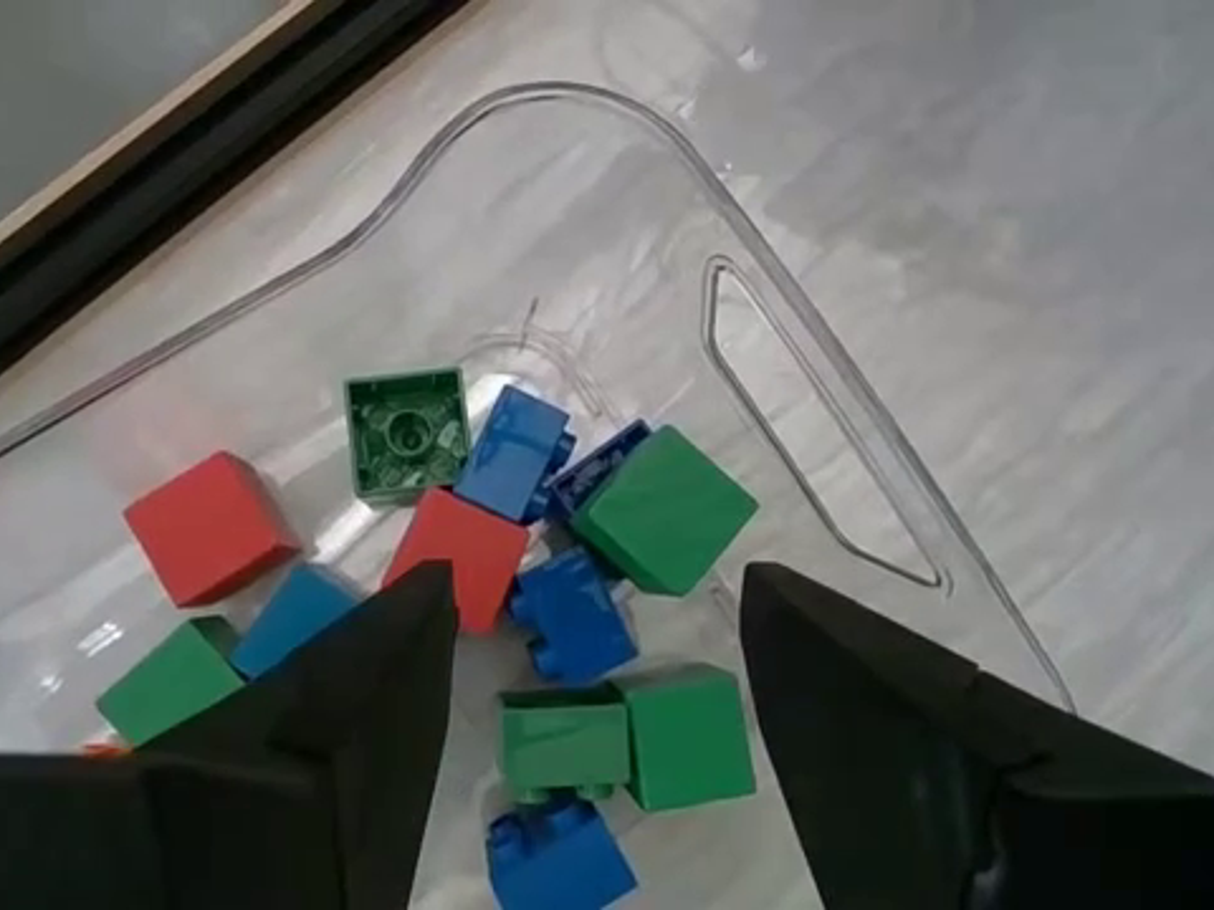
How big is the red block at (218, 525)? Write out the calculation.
Real size ≈ 3.3 cm
Edge pixels: (153, 564), (267, 498)
Size in the image = sqrt((267 - 153)^2 + (564 - 498)^2) = 132 px
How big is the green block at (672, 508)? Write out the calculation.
Real size ≈ 3.2 cm
Edge pixels: (620, 567), (712, 463)
Size in the image = sqrt((712 - 620)^2 + (567 - 463)^2) = 139 px
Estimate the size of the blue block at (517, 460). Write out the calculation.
Real size ≈ 3.1 cm
Edge pixels: (493, 512), (545, 403)
Size in the image = sqrt((545 - 493)^2 + (512 - 403)^2) = 121 px
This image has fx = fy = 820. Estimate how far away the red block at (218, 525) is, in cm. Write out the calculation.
Distance = focal length * real size / size in the image = 820 * 3.3 / 132 = 20.5 cm
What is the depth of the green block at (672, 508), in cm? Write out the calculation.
Distance = focal length * real size / size in the image = 820 * 3.2 / 139 = 18.9 cm
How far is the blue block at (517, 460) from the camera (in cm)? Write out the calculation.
Distance = focal length * real size / size in the image = 820 * 3.1 / 121 = 21.0 cm
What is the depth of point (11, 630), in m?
0.236
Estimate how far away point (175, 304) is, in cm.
25.1
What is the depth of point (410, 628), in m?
0.084
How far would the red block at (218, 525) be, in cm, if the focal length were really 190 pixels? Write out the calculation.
Distance = focal length * real size / size in the image = 190 * 3.3 / 132 = 4.8 cm
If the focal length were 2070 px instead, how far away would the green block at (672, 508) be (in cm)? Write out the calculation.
Distance = focal length * real size / size in the image = 2070 * 3.2 / 139 = 47.7 cm
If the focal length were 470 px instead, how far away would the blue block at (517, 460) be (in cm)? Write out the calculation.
Distance = focal length * real size / size in the image = 470 * 3.1 / 121 = 12.0 cm
